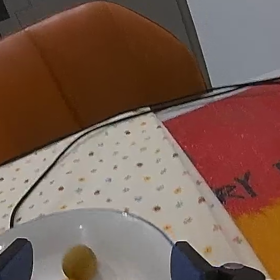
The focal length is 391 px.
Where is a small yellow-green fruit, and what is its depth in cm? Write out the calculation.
Position in the image: (79, 261)
Opposite edges: (67, 251), (93, 278)
Span in pixels = √((93 - 67)² + (278 - 251)²) = 37 px
Physical span ≈ 2.7 cm
Distance from the camera = focal length × physical span / span in pixels = 391 × 2.7 / 37 = 28.5 cm
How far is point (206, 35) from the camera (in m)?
1.54
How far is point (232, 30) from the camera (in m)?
1.28
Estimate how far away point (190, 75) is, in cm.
68.2
